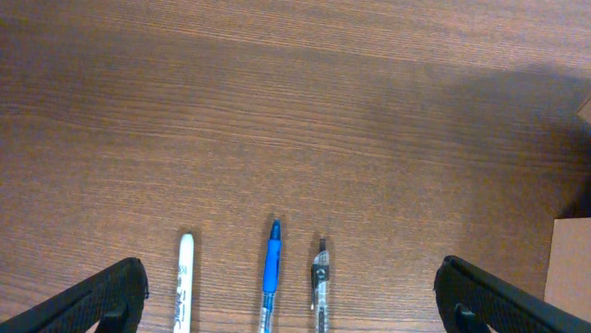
What's the range from the camera to the blue pen? A rough figure will do. Answer in a sentence.
Answer: It's roughly 0.24 m from the lens.
Is the blue pen found on the right side of the jaws from the camera's view? Yes or no?
Answer: No
Camera-to-white marker range? A rough figure will do. Tell me briefly.
Answer: About 0.24 m.
Q: lateral offset of the white marker from the end effector's fingertips. A rough figure will do. Tell me briefly.
Answer: Just about 0.09 m left.
